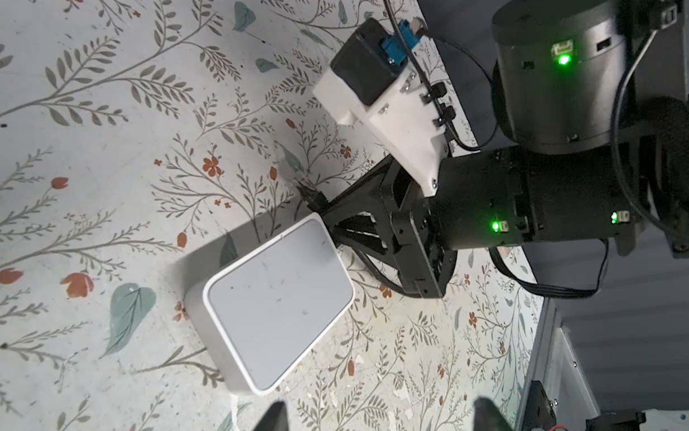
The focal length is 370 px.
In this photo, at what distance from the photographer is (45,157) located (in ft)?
0.639

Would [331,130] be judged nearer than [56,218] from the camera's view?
No

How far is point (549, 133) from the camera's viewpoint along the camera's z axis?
0.164 metres

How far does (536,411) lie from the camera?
1.599 feet

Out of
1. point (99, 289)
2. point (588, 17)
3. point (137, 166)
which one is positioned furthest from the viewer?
point (137, 166)

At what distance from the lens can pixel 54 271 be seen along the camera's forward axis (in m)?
0.186

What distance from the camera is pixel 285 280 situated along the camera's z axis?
24.4 cm

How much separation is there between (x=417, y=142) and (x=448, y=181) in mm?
30

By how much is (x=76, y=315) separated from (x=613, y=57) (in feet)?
0.840

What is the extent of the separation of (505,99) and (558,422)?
0.558m

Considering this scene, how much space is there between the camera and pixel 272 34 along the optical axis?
0.330 m

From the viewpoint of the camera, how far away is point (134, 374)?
0.197 m

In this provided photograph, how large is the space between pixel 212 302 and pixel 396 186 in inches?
4.75

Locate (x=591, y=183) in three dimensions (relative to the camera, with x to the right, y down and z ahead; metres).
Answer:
(0.126, -0.015, 0.179)

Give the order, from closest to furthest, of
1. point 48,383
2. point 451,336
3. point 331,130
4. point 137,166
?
point 48,383, point 137,166, point 331,130, point 451,336

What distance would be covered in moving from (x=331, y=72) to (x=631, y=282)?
654 mm

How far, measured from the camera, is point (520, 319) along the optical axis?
1.800ft

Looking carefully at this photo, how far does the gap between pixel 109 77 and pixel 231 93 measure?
0.255ft

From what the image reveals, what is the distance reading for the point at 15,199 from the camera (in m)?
0.183

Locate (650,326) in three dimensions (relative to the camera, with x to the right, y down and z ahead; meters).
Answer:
(0.529, 0.178, 0.604)

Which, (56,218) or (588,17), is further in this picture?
(56,218)

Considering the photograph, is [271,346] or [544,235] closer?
[544,235]

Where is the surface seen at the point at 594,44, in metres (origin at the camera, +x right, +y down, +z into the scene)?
(0.099, -0.063, 0.137)
